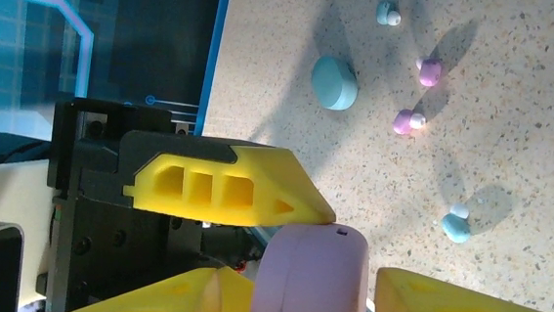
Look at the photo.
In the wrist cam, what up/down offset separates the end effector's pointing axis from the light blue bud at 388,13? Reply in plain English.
The TCP, moving up or down in the tool frame to center on the light blue bud at 388,13, needs to go 2.7 cm up.
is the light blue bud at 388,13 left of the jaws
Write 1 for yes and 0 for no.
0
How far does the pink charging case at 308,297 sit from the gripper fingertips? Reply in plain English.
From the end effector fingertips to the pink charging case at 308,297 it is 0.4 cm.
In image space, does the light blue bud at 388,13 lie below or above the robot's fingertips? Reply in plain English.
In the image, the light blue bud at 388,13 is above the robot's fingertips.
